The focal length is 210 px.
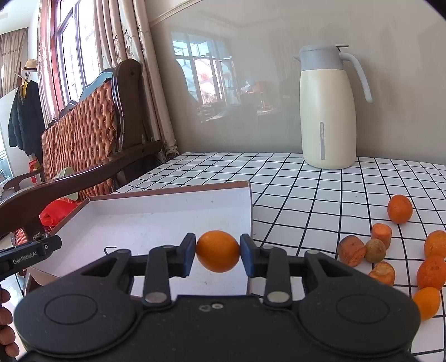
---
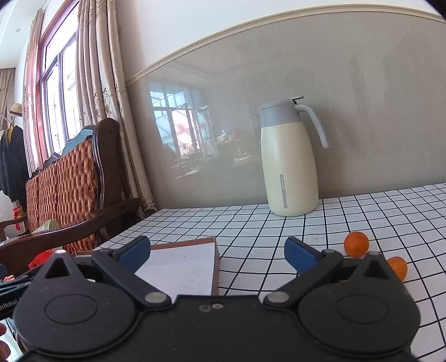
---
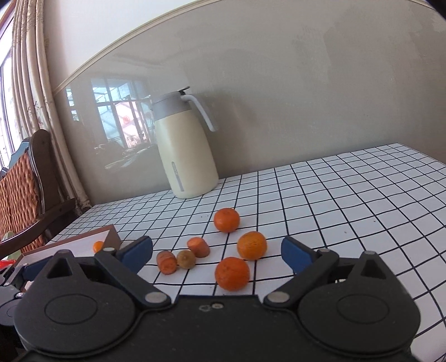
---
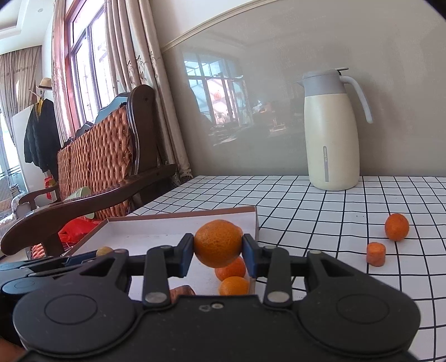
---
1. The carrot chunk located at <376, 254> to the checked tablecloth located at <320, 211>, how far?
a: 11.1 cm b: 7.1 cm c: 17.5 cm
c
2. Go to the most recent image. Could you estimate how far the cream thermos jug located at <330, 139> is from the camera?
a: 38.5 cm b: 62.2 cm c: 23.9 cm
a
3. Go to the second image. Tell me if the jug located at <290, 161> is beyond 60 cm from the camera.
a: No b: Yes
a
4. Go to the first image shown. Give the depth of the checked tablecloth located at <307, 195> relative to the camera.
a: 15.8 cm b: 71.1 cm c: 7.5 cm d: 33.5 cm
d
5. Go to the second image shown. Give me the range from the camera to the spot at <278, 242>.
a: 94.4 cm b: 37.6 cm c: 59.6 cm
b
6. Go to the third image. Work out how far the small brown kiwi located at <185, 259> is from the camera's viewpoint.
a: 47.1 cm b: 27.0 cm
b
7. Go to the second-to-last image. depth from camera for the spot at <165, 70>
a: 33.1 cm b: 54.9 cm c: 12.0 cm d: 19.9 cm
b
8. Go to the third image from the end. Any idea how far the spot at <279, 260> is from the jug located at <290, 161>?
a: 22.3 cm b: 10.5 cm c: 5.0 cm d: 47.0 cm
a
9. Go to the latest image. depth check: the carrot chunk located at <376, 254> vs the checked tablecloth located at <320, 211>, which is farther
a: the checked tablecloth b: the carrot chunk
a
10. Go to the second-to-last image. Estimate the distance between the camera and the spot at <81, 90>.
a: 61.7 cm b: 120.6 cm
a
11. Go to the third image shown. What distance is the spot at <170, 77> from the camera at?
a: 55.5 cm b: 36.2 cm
a
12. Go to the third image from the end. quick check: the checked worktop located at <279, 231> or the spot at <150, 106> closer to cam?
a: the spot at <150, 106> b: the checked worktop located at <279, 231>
b
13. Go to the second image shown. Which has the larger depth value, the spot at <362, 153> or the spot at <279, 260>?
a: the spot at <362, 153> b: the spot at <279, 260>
a
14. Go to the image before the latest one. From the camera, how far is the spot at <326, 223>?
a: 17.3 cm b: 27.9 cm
b
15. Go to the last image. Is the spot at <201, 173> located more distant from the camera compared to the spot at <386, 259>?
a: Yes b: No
a
